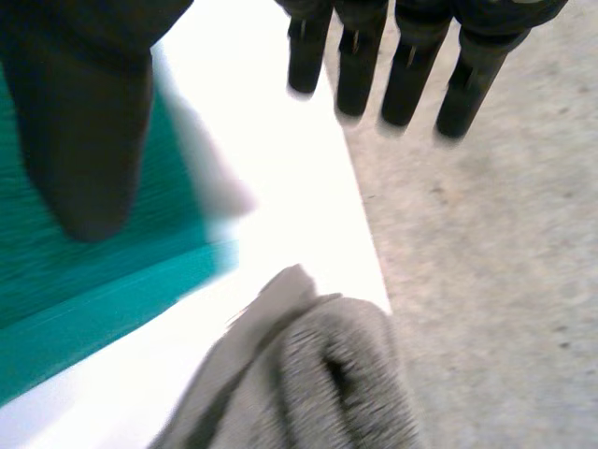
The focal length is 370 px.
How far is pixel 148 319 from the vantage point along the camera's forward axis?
16.0cm

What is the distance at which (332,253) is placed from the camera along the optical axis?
380mm

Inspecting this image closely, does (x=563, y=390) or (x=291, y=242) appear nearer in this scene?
(x=291, y=242)

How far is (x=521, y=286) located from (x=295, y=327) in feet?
1.388

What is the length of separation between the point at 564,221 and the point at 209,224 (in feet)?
1.448

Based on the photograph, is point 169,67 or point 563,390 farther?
point 563,390

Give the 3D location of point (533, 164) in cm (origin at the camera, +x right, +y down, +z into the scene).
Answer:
(29.0, -7.0, 44.7)

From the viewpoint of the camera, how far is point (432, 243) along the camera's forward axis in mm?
511

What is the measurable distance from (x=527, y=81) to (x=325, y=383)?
0.450 m

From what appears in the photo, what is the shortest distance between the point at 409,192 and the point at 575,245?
206 mm

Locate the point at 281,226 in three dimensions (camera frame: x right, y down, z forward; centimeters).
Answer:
(-1.1, 0.4, 29.2)

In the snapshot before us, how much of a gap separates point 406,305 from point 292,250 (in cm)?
30.8

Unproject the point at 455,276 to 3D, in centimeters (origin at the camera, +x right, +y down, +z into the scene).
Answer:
(22.0, 7.6, 50.5)

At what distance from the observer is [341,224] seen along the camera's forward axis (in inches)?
16.89

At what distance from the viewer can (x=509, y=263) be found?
1.559 feet

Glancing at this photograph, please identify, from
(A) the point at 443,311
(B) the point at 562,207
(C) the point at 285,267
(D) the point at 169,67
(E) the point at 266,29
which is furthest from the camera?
(A) the point at 443,311

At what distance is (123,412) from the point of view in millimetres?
141

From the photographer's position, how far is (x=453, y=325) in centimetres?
51.7

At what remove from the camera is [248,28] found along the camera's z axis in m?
0.318

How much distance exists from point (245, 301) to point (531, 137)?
41.3cm

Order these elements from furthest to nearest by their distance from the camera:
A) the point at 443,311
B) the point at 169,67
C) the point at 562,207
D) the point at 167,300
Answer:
the point at 443,311, the point at 562,207, the point at 169,67, the point at 167,300

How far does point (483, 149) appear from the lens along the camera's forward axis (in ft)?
1.528

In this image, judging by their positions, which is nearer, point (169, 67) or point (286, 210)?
point (169, 67)
